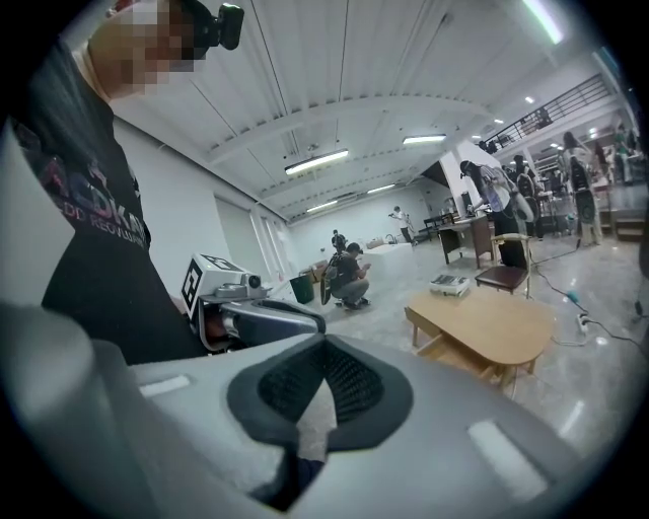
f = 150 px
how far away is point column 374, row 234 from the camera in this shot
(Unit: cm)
479.4 centimetres
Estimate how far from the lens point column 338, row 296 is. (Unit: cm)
229.2 centimetres
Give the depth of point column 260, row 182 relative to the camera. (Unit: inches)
119.6 inches
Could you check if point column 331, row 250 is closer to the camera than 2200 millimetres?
No
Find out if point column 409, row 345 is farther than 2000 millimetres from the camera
No
